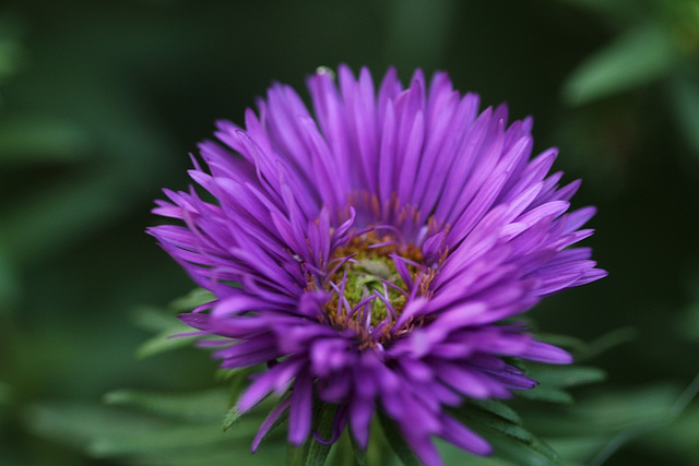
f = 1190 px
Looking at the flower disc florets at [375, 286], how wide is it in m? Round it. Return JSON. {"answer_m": 0.01}
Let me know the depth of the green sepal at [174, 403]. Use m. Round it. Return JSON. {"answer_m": 0.13}
